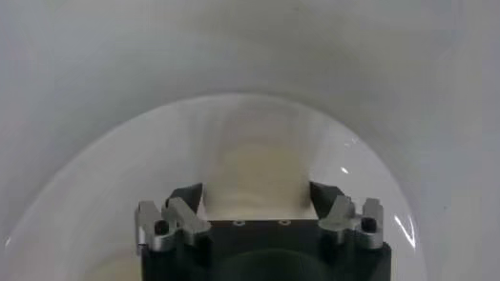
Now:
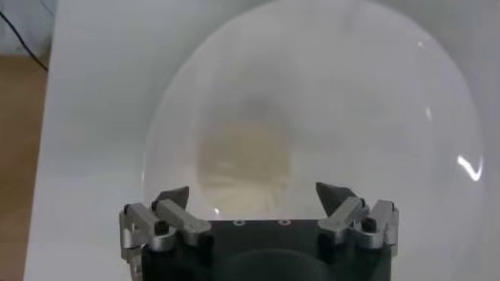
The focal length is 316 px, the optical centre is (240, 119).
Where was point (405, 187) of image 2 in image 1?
out of view
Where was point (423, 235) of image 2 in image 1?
out of view
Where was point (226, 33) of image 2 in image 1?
[101, 143]
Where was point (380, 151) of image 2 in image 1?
hidden
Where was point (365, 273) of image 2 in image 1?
on the gripper
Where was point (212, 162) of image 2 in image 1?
out of view
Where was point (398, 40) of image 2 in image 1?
[321, 132]
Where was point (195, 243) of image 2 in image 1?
on the gripper
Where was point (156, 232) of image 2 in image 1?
on the gripper
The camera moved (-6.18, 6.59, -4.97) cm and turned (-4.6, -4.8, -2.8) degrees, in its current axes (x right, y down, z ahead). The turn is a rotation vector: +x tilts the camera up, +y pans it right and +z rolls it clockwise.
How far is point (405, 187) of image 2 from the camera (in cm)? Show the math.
Match in image 1: out of view, so can't triangulate
Estimated depth ≈ 31.0 cm
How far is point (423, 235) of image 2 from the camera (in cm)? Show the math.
Match in image 1: out of view, so can't triangulate
Estimated depth ≈ 31.8 cm
